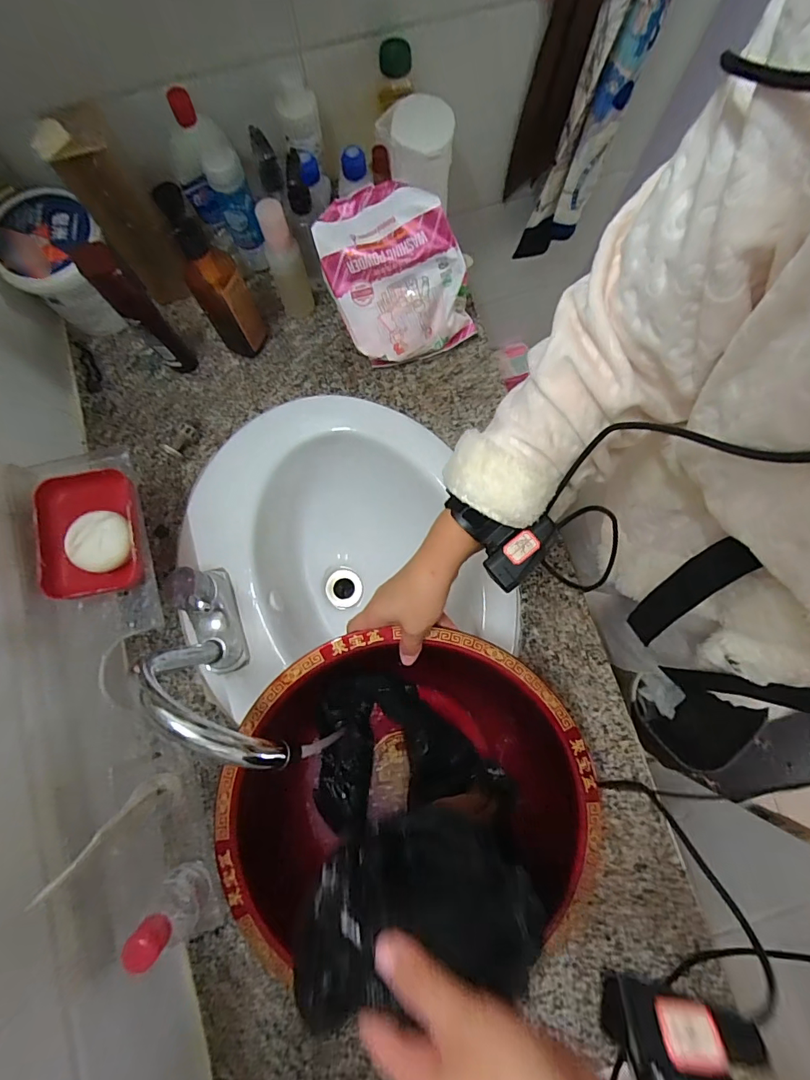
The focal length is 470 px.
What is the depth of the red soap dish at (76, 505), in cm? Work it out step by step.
Opposite edges: (88, 470), (88, 597)
Physical size ≈ 13.8 cm
Size in pixels = 597 - 470 = 127 px
Distance = focal length · physical size / size in pixels = 470 · 13.8 / 127 = 51.1 cm
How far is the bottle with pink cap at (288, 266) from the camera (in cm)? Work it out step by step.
Opposite edges: (266, 197), (303, 318)
Physical size ≈ 17.0 cm
Size in pixels = √((303 - 266)² + (318 - 197)²) = 127 px
Distance = focal length · physical size / size in pixels = 470 · 17.0 / 127 = 62.9 cm
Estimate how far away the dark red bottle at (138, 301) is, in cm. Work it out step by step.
Opposite edges: (79, 245), (197, 368)
Physical size ≈ 21.6 cm
Size in pixels = √((197 - 79)² + (368 - 245)²) = 170 px
Distance = focal length · physical size / size in pixels = 470 · 21.6 / 170 = 59.7 cm
